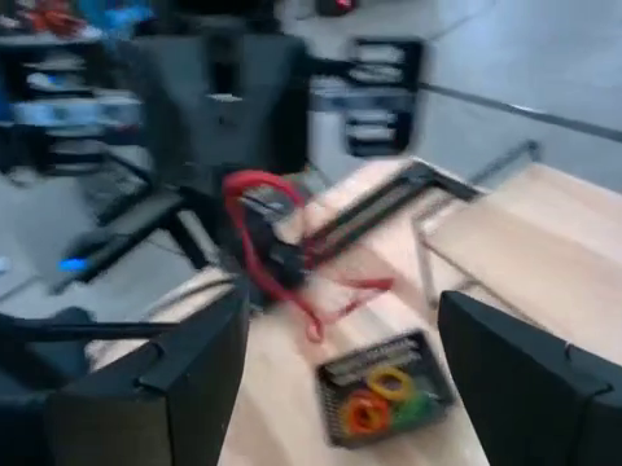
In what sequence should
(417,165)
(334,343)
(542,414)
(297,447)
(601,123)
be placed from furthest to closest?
1. (601,123)
2. (417,165)
3. (334,343)
4. (297,447)
5. (542,414)

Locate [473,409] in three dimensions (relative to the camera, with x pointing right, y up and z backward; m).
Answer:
(0.034, -0.037, -0.088)

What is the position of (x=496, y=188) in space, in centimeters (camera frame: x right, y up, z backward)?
(24.7, 5.9, -55.9)

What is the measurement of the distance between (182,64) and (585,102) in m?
2.644

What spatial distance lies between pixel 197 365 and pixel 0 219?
389.0 centimetres

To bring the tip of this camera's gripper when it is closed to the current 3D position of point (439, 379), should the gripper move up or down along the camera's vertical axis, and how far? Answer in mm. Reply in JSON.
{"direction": "down", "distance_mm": 161}

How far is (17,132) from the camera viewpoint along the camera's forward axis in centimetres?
17.7

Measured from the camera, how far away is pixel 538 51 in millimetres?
2765

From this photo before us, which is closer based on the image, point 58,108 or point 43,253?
point 58,108

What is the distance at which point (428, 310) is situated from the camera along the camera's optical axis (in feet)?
2.064

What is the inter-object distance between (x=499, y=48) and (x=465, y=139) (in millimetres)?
1107

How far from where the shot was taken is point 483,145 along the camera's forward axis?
2.250 metres

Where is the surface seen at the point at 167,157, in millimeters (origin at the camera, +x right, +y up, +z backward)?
(-60, 32, -177)

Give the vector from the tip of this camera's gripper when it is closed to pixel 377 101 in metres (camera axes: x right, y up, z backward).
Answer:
(0.023, 0.083, -0.095)

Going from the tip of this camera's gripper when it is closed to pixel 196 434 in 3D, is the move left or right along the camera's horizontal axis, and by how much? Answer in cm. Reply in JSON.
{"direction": "left", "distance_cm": 2.9}

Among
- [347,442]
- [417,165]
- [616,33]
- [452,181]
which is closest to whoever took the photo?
[347,442]

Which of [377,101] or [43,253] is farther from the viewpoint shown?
[43,253]

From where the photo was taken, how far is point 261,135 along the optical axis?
15.5 centimetres

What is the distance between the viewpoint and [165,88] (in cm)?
16.2

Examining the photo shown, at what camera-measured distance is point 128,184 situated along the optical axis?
1061mm

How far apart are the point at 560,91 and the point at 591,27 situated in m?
0.801

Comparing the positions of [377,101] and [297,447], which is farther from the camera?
[297,447]

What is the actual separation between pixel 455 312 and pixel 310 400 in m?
0.534

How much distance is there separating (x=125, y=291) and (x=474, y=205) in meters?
2.128

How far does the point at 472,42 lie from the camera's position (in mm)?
3162

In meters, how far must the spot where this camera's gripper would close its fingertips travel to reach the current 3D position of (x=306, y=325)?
0.587

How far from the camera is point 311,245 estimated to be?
80.0 centimetres
